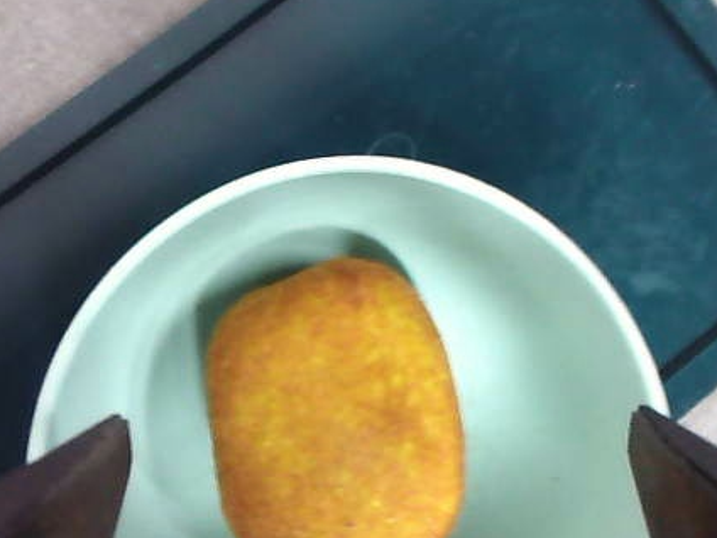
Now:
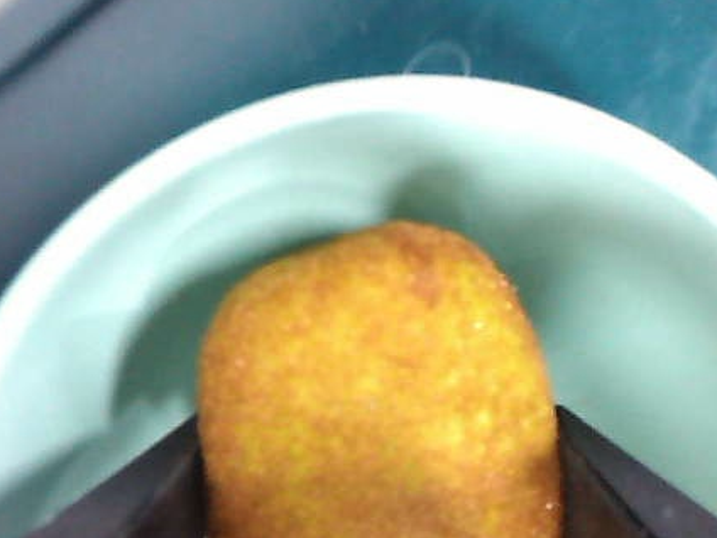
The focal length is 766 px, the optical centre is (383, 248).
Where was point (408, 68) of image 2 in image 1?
[370, 149]
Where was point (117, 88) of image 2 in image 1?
[154, 156]
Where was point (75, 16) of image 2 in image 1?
[127, 103]
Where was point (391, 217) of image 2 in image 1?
[351, 251]
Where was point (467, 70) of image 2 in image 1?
[413, 151]
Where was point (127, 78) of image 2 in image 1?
[162, 149]
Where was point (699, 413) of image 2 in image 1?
[562, 392]
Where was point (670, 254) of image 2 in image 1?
[536, 275]
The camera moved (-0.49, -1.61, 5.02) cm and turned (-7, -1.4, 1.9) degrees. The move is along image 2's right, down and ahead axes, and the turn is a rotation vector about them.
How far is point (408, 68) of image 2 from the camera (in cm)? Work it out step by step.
Match in image 1: (370, 149)
Lens distortion: small
With the camera's turn undone = (370, 149) rotated by (7, 1.4, -1.9) degrees = (384, 52)
Disparity in x = 384 - 408 = -24 px
Pixels from centre = 384 - 383 = 1 px
Depth = (focal length * move right - pixels from centre * move ahead) / disparity = (766 * (-0.49) - 1 * 5.02) / (-24) = (-375.34 - 5.02) / (-24) = -380.36 / (-24) = 15.8 cm
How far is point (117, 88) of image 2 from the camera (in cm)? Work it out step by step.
Match in image 1: (154, 156)
Lens distortion: small
With the camera's turn undone = (154, 156) rotated by (7, 1.4, -1.9) degrees = (165, 68)
Disparity in x = 165 - 117 = 48 px
Pixels from centre = 165 - 383 = -218 px
Depth = (focal length * move right - pixels from centre * move ahead) / disparity = (766 * (-0.49) - (-218) * 5.02) / 48 = (-375.34 - (-1094.36)) / 48 = 719.02 / 48 = 15.0 cm
